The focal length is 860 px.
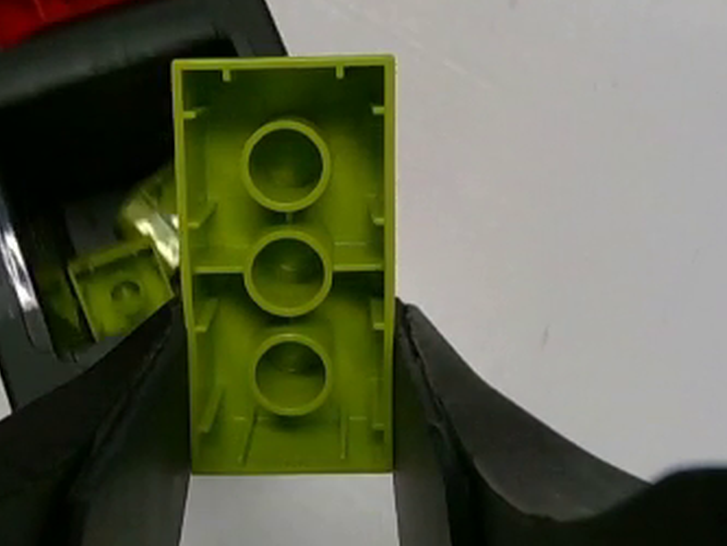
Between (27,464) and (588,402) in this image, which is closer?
(27,464)

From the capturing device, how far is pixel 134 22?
0.25m

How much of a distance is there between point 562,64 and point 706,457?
0.19 m

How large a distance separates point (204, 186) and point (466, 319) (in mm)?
262

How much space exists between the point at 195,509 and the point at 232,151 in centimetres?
25.1

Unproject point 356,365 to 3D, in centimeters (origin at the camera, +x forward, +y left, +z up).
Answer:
(13.5, 0.1, -1.4)

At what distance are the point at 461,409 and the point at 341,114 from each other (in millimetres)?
54

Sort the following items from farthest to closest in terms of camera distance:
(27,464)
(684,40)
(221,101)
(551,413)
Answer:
(684,40) → (551,413) → (221,101) → (27,464)

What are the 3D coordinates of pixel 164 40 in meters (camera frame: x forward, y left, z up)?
(0.249, 0.059, 0.069)

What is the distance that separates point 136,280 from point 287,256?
0.646ft

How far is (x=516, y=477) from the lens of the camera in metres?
0.08

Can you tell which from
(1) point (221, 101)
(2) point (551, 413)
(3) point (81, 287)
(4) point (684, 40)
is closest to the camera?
(1) point (221, 101)

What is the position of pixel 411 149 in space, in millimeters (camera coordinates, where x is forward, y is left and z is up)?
(393, -22, 57)

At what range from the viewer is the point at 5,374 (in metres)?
0.23

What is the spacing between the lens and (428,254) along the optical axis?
385mm

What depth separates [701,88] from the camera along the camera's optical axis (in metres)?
0.42

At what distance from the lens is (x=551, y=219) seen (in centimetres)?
39.6

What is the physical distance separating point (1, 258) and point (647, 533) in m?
0.22

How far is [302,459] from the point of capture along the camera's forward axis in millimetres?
132

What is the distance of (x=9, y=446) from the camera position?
84mm

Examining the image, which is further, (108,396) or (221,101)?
(221,101)

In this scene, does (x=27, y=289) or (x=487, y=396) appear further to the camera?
(x=27, y=289)

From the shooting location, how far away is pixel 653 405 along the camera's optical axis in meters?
0.39
